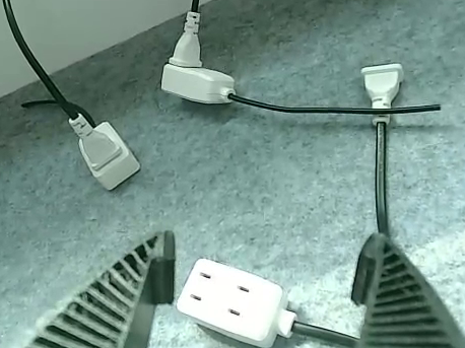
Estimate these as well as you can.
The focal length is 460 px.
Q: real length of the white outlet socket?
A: 5.5 cm
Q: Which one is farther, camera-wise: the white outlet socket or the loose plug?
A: The loose plug
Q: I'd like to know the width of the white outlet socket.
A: 3.1 cm
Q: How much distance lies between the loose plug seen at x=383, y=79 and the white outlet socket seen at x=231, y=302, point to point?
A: 15.7 cm
